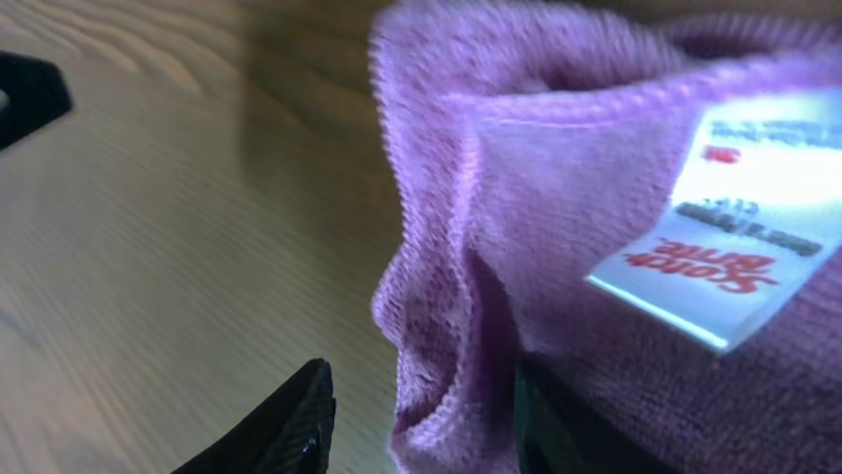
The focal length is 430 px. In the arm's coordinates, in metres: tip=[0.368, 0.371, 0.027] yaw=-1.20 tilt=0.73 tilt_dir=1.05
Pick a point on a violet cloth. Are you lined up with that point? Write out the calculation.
Violet cloth: pixel (536, 173)
Spot straight below the gripper: (450, 377)
Offset right in the image ~ 0.022 m
Offset up in the image ~ 0.053 m
Image right, in the arm's axes = (cos(yaw), sin(yaw)) = (cos(-1.20), sin(-1.20)) = (0.362, -0.932)
Image up, in the arm's axes = (-sin(yaw), cos(yaw)) = (0.932, 0.362)
Move = offset right * image right + offset up * image up = 0.022 * (0.362, -0.932) + 0.053 * (0.932, 0.362) = (0.057, -0.001) m
Goal = tip + move = (0.368, 0.371) + (0.057, -0.001) = (0.425, 0.370) m
Distance to move = sqrt(0.057**2 + (-0.001)**2) = 0.057 m
Lined up (within 0.02 m)? 0.057 >= 0.02, so no
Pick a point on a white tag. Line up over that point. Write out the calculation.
White tag: pixel (743, 237)
Spot straight below the gripper: (450, 377)
Offset right in the image ~ 0.066 m
Offset up in the image ~ 0.034 m
Image right, in the arm's axes = (cos(yaw), sin(yaw)) = (cos(-1.20), sin(-1.20)) = (0.362, -0.932)
Image up, in the arm's axes = (-sin(yaw), cos(yaw)) = (0.932, 0.362)
Move = offset right * image right + offset up * image up = 0.066 * (0.362, -0.932) + 0.034 * (0.932, 0.362) = (0.056, -0.049) m
Goal = tip + move = (0.368, 0.371) + (0.056, -0.049) = (0.424, 0.322) m
Distance to move = sqrt(0.056**2 + (-0.049)**2) = 0.074 m
Lined up before the move (within 0.02 m)? 0.074 >= 0.02, so no
